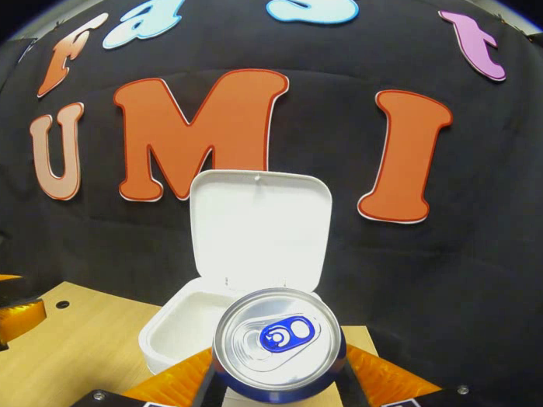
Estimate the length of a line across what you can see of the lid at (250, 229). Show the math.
Actual size ≈ 19.3 cm
Edge pixels: (191, 228), (328, 231)
Apparent size = sqrt((328 - 191)^2 + (231 - 228)^2) = 137 px
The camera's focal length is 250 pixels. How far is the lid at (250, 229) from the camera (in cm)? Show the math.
Depth = focal length * actual size / apparent size = 250 * 19.3 / 137 = 35.2 cm
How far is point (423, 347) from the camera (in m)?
0.563
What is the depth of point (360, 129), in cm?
38.6
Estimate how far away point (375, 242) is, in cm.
50.6
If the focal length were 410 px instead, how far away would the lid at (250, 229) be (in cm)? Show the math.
Depth = focal length * actual size / apparent size = 410 * 19.3 / 137 = 57.8 cm
